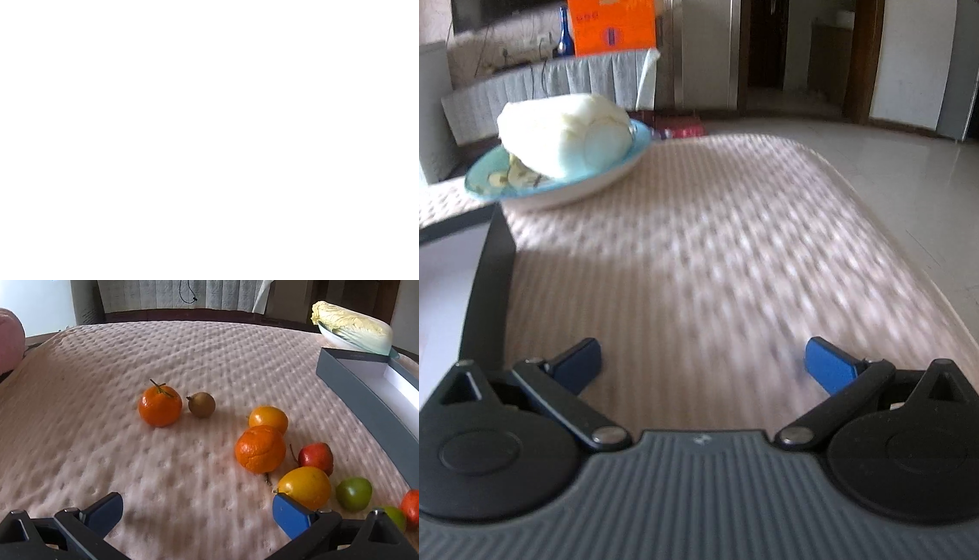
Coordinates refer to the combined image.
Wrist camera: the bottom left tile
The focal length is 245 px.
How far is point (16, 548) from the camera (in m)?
0.056
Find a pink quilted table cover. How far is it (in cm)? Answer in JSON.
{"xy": [84, 429], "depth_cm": 21.8}
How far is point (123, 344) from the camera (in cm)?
36.8
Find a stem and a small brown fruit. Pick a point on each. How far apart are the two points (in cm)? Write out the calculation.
Stem: pixel (160, 389), depth ≈ 21.0 cm
Small brown fruit: pixel (201, 405), depth ≈ 22.6 cm
Difference in the image plane ≈ 3.8 cm
Depth difference = 22.6 − 21.0 = 1.6 cm
Distance = √(difference in the image plane² + depth difference²) = √(3.8² + 1.6²) = 4.1 cm
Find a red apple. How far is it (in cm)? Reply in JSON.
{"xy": [316, 457], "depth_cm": 16.9}
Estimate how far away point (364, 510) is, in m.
0.158
